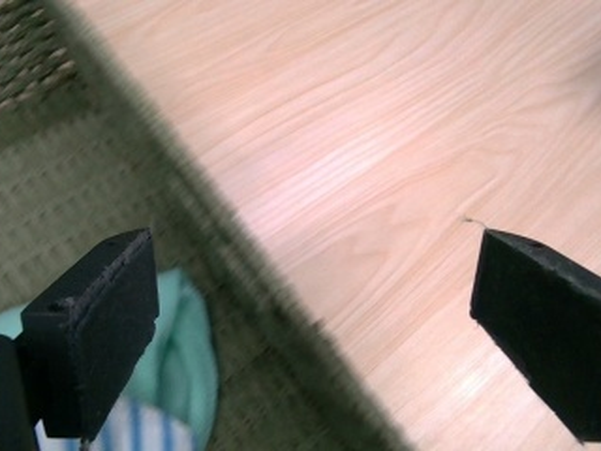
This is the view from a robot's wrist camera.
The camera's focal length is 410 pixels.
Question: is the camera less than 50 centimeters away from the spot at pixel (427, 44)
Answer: yes

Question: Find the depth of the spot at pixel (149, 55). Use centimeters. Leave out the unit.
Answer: 31.0

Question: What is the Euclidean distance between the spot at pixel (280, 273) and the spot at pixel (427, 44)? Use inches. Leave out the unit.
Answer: 9.6

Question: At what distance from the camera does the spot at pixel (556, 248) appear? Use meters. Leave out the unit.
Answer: 0.292

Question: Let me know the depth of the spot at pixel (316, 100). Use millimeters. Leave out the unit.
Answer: 314

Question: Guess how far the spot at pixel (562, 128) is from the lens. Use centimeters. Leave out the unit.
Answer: 33.8

